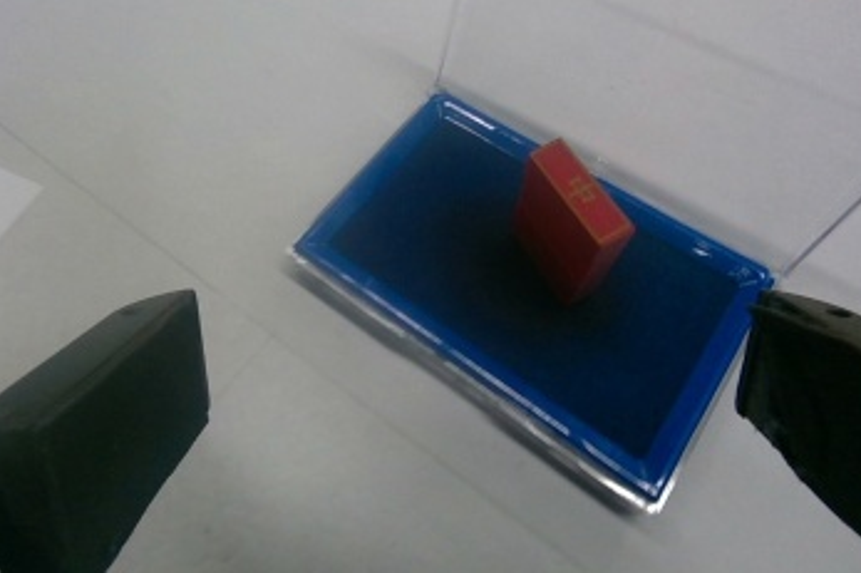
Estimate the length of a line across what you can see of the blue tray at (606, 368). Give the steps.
Real size ≈ 13.2 cm
Edges: (345, 191), (712, 393)
Size in the image = √((712 - 345)² + (393 - 191)²) = 419 px
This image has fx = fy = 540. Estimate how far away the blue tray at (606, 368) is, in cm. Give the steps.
Depth = focal length · real size / size in the image = 540 · 13.2 / 419 = 17.0 cm
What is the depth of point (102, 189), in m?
0.213
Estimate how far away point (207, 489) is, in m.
0.166
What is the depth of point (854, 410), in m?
0.069
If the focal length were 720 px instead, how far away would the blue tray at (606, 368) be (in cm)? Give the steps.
Depth = focal length · real size / size in the image = 720 · 13.2 / 419 = 22.7 cm
